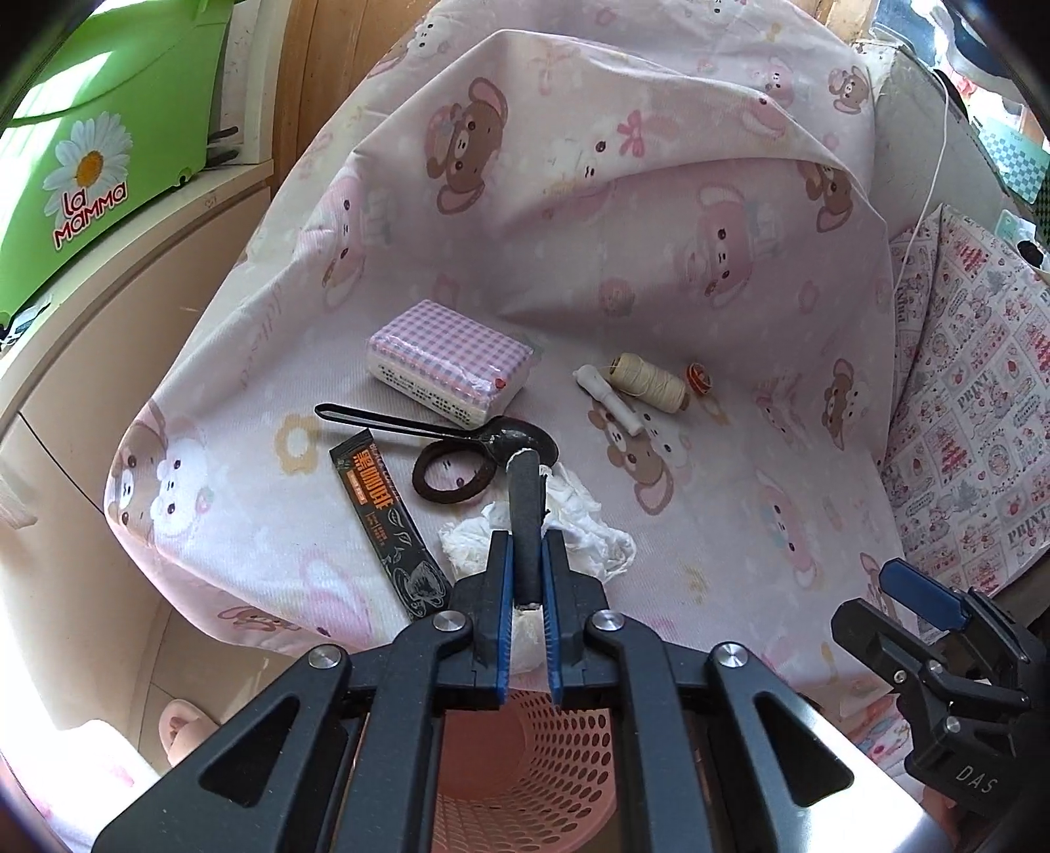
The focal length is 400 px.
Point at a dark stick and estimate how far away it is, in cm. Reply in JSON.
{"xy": [525, 519], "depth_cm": 12.0}
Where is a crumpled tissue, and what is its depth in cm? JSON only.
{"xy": [578, 525], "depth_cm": 14.7}
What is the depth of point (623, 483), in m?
0.208
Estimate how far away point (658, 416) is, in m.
0.249
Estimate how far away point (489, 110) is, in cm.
19.8
